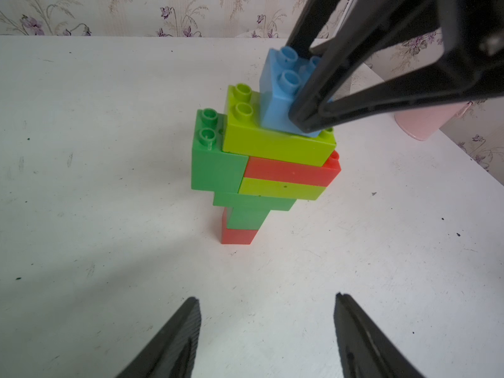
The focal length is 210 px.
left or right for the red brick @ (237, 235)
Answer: left
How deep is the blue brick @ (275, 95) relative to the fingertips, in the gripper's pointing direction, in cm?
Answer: 2.7 cm
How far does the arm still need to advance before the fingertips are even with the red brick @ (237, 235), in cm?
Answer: 10.7 cm
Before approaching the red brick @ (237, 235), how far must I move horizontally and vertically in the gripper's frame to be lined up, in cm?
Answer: 3.4 cm left, 5.0 cm down
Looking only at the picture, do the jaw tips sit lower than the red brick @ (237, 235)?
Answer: yes
